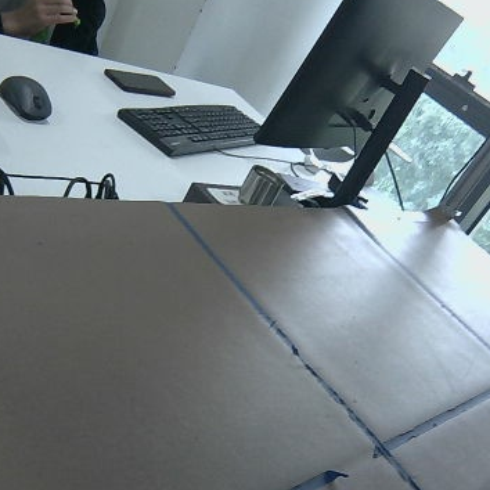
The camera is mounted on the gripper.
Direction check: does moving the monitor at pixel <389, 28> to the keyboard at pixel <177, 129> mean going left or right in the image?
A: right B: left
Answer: B
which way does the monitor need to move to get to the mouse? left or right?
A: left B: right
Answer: A
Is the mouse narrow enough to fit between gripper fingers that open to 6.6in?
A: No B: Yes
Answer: B
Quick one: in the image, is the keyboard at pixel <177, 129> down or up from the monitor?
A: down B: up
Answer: A
